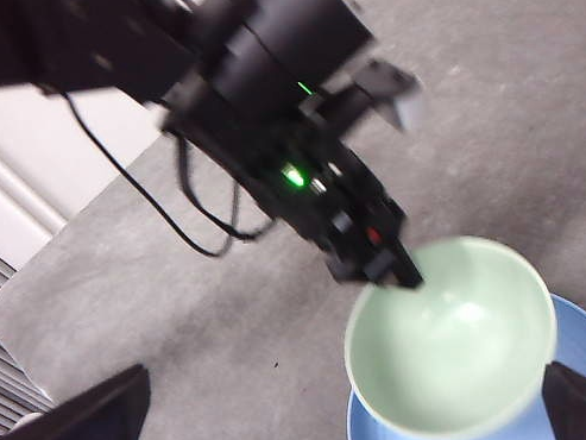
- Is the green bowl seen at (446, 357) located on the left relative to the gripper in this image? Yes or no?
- No.
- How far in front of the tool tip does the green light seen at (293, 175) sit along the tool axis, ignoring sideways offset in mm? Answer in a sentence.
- The forward distance from the fingertips along the tool axis to the green light seen at (293, 175) is 178 mm.
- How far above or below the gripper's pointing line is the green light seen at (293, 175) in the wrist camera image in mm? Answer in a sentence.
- In gripper coordinates, the vertical delta from the gripper's pointing axis to the green light seen at (293, 175) is 6 mm up.
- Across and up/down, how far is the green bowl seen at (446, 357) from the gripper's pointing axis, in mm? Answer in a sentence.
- Aligning the claw with the green bowl seen at (446, 357) in gripper coordinates takes 67 mm right and 124 mm down.
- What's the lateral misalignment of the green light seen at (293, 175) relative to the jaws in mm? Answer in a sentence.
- The side offset from the fingertips to the green light seen at (293, 175) works out to 29 mm left.
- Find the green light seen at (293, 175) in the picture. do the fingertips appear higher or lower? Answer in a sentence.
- The fingertips are lower in the picture.
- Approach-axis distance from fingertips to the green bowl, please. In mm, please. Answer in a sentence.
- To be level with the green bowl, the gripper must still advance 205 mm.
